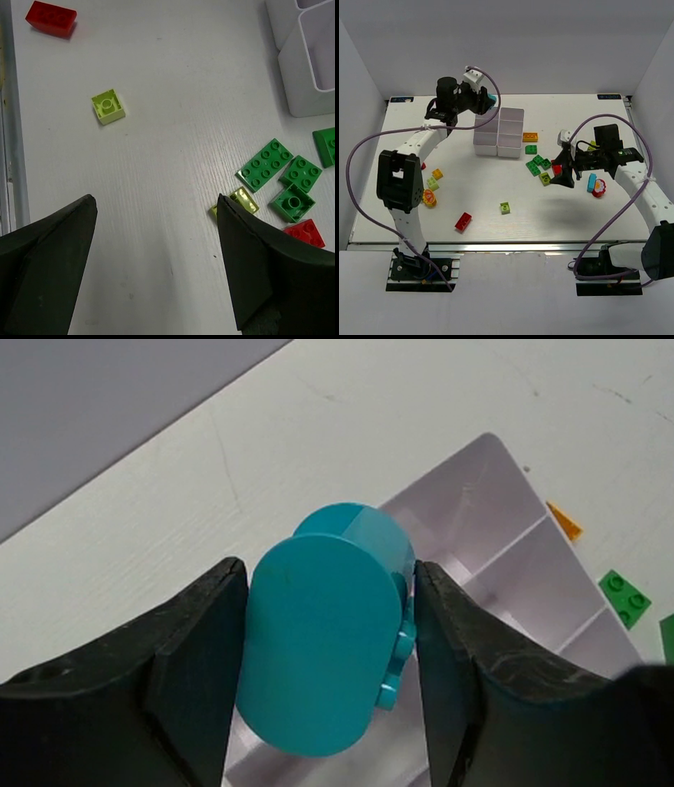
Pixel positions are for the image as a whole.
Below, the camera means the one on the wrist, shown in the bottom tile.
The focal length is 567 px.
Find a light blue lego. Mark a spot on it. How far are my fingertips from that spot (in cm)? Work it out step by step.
Where the fingertips would meet: at (331, 574), depth: about 14.9 cm
Light blue lego: at (327, 642), depth: about 14.3 cm
Ahead = object depth - fingertip depth = 14.3 - 14.9 = -0.6 cm
Right of the fingertips: about -0.1 cm
Down from the fingertips: about 1.7 cm
Straight-line distance = sqrt(ahead^2 + right^2 + down^2) = sqrt((-0.6)^2 + (-0.1)^2 + 1.7^2) = 1.8 cm
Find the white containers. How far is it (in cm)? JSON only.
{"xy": [506, 521], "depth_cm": 30.7}
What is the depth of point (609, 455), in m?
0.428
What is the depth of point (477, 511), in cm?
32.4
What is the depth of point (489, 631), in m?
0.095
